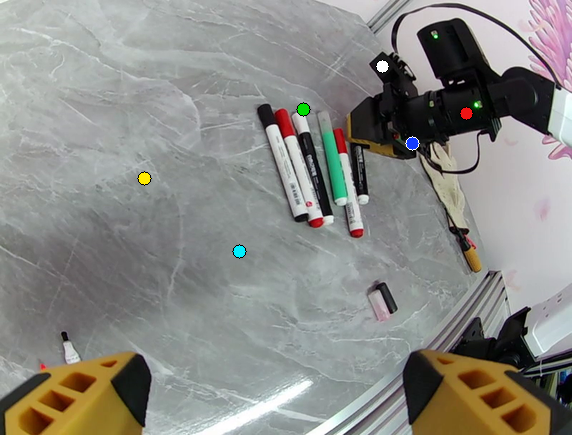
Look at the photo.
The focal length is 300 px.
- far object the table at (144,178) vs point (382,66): point (382,66)
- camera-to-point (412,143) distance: 32.2 cm
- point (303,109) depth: 38.0 cm
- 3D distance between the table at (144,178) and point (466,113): 33.1 cm
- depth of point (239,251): 27.5 cm
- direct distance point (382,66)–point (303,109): 12.8 cm
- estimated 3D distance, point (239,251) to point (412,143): 23.5 cm
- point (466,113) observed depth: 25.2 cm
